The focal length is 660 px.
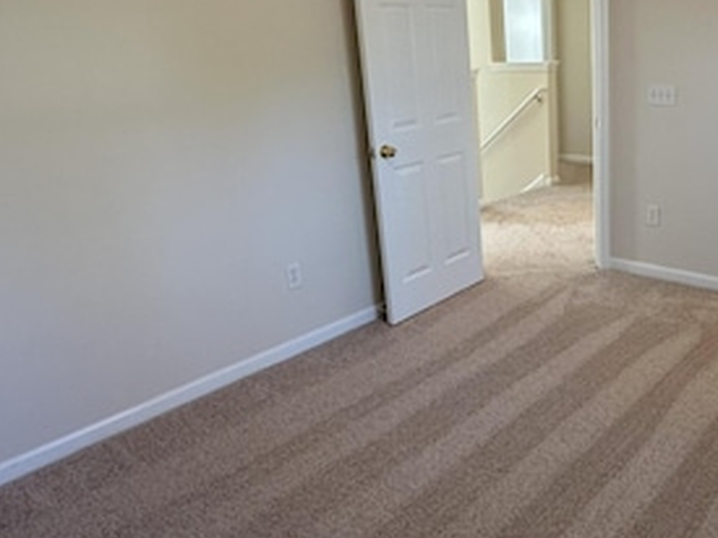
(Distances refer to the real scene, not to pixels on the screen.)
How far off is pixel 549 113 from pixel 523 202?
4.32 ft

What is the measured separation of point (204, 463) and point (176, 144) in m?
1.22

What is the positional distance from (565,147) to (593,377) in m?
4.89

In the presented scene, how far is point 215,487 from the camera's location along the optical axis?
8.24 feet

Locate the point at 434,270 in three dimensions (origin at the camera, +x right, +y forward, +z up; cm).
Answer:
(46, 368, 0)

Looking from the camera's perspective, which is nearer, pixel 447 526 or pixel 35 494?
pixel 447 526

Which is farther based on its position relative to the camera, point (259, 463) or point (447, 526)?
point (259, 463)

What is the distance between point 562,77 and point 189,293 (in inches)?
207

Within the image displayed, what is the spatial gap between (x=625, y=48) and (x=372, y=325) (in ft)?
6.76

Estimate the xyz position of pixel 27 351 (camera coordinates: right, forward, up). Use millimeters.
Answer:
(-1066, 2734, -262)

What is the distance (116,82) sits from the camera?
2.71 m

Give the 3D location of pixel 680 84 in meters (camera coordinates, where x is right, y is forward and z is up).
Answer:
(1.75, 3.22, 1.01)

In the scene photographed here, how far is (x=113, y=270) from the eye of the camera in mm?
2848

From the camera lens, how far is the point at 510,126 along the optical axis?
634cm

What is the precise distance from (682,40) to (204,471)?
2960 millimetres

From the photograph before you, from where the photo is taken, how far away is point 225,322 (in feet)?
10.4

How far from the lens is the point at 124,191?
2.81m

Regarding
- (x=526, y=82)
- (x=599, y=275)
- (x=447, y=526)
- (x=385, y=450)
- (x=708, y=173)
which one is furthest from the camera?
(x=526, y=82)

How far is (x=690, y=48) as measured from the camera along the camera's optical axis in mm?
3112

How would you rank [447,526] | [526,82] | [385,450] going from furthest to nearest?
[526,82], [385,450], [447,526]

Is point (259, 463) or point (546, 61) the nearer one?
point (259, 463)

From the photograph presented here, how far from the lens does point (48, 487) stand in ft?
8.87

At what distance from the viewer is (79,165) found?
106 inches
